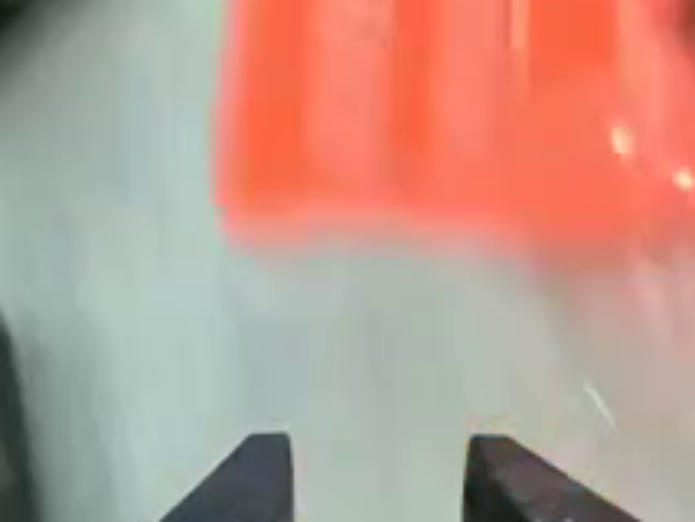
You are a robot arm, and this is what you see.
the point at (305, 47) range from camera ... 6.2 inches.
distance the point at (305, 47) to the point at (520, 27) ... 1.9 inches.
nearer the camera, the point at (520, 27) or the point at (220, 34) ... The point at (520, 27).
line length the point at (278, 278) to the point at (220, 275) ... 0.8 inches.
